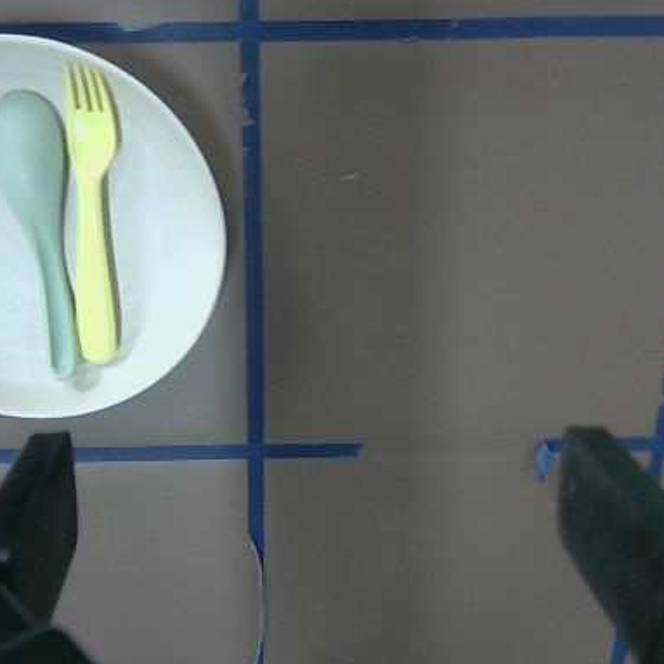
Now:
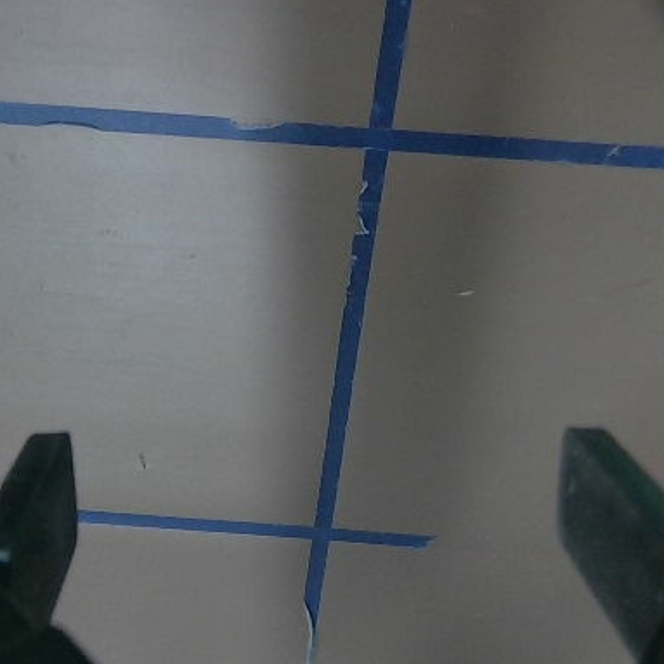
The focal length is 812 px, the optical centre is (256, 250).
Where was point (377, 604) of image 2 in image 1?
[317, 527]
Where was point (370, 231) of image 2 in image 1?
[255, 121]
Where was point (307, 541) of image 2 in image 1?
[243, 462]
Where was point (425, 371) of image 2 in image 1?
[325, 261]
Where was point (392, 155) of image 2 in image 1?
[263, 45]
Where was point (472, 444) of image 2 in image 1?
[381, 335]
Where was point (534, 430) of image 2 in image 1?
[436, 314]
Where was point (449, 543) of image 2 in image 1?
[377, 448]
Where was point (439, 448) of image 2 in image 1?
[351, 342]
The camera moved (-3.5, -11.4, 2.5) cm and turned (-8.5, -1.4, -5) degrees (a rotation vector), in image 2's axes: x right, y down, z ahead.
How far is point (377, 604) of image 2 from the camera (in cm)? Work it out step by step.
In image 1: (317, 527)
Lens distortion: small
With the camera's turn undone = (317, 527) rotated by (8.5, 1.4, 5) degrees = (316, 403)
Disparity in y = 403 - 604 = -201 px
Pixels from centre = 403 - 250 = 153 px
Depth = (focal length × move down - pixels from centre × move ahead) / disparity = (812 × (-11.4) - 153 × 2.5) / (-201) = (-9256.8 - 382.5) / (-201) = -9639.3 / (-201) = 48.0 cm
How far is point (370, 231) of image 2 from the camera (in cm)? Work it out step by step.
In image 1: (255, 121)
Lens distortion: small
With the camera's turn undone = (255, 121) rotated by (8.5, 1.4, 5) degrees = (292, -5)
Disparity in y = -5 - 231 = -236 px
Pixels from centre = -5 - 250 = -255 px
Depth = (focal length × move down - pixels from centre × move ahead) / disparity = (812 × (-11.4) - (-255) × 2.5) / (-236) = (-9256.8 - (-637.5)) / (-236) = -8619.3 / (-236) = 36.5 cm
